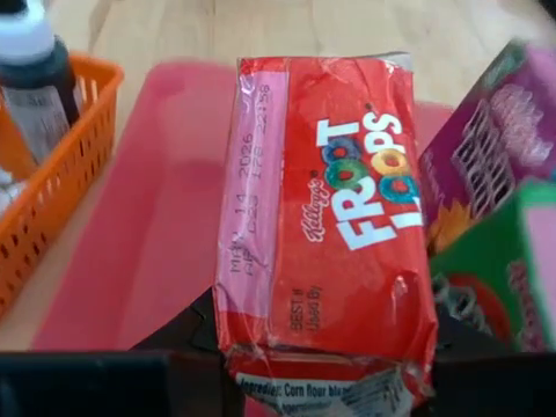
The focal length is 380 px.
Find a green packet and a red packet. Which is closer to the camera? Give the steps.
Green packet: at (528, 276), depth ≈ 9.2 cm
Red packet: at (328, 320), depth ≈ 5.9 cm
Depths: 5.9 < 9.2
Closer: red packet
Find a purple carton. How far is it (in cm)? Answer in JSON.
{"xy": [534, 126], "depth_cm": 13.0}
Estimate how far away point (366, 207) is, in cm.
6.5
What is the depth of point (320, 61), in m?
0.08
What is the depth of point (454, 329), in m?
0.06
